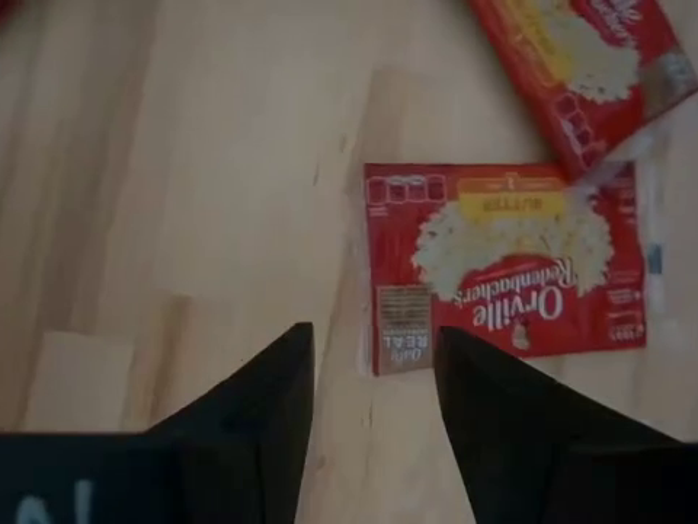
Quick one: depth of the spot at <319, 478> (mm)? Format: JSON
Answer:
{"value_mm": 245}
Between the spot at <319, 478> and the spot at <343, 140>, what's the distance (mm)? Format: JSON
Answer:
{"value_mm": 177}
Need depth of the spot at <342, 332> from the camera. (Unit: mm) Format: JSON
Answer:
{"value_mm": 247}
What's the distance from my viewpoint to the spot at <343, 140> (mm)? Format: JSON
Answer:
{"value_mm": 247}
